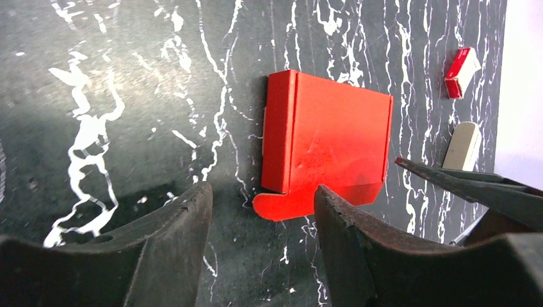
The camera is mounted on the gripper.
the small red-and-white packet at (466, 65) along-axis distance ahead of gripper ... 265 mm
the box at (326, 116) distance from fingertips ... 82 mm
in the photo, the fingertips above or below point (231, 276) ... above
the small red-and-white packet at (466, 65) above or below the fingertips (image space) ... above
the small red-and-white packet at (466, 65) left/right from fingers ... right: 285 mm
